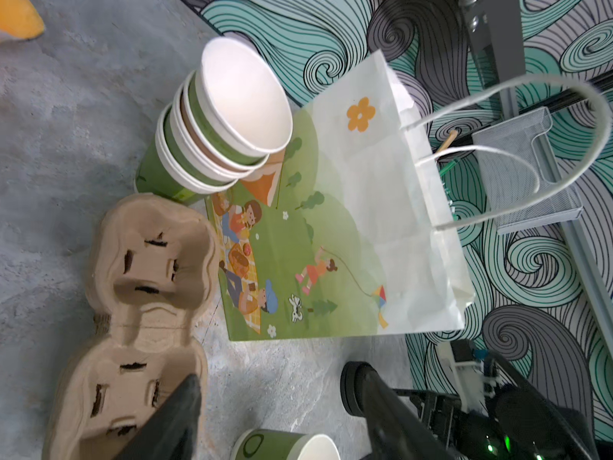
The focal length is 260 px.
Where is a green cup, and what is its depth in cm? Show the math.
Pixel: (261, 444)
Edges: (235, 444), (334, 444)
Span in pixels = 334 - 235 = 99 px
Actual span ~ 11.9 cm
Depth = focal length * actual span / span in pixels = 260 * 11.9 / 99 = 31.3 cm
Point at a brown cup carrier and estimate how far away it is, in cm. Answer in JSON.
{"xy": [151, 283], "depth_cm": 25.7}
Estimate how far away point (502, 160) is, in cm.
69.0
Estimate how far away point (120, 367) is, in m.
0.226
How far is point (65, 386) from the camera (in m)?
0.172
